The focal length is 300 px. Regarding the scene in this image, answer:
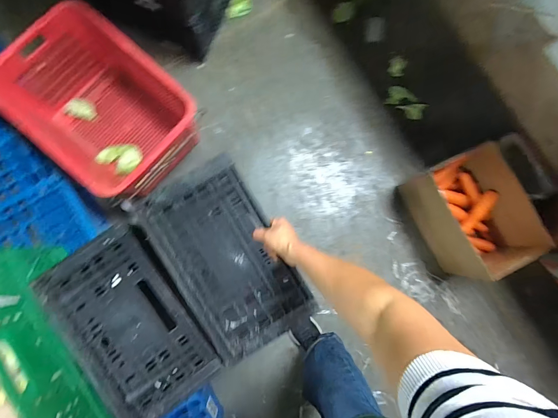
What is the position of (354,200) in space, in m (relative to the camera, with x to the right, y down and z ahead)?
(0.320, -0.037, 1.279)

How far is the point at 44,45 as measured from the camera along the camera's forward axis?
3.515ft

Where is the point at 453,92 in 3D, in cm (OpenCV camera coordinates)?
(80.9, -53.8, 140.2)

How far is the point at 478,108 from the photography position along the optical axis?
4.314 ft

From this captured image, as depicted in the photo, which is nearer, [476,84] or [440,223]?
[440,223]

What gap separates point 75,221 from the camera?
109.0 cm

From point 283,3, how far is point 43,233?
132.1 cm

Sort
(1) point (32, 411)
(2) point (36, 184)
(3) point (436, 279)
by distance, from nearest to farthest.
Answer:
1. (1) point (32, 411)
2. (2) point (36, 184)
3. (3) point (436, 279)

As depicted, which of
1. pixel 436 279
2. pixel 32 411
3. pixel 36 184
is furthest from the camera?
pixel 436 279

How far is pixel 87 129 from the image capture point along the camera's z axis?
1.27 meters

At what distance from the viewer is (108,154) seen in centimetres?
121.2

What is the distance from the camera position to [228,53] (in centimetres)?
128.3

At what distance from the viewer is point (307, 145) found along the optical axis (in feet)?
4.27

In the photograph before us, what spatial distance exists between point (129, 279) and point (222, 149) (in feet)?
2.28

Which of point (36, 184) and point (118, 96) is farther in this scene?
point (118, 96)

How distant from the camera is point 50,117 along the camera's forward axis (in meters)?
1.20

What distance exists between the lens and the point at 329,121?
4.294 feet

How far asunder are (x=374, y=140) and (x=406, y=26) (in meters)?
0.63

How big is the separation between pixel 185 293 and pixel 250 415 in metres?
0.82

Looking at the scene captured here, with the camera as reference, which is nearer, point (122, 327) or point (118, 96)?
point (122, 327)

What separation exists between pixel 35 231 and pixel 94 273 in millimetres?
660

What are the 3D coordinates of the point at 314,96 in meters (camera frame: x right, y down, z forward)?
(0.154, -0.484, 1.298)

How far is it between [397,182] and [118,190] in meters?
1.06
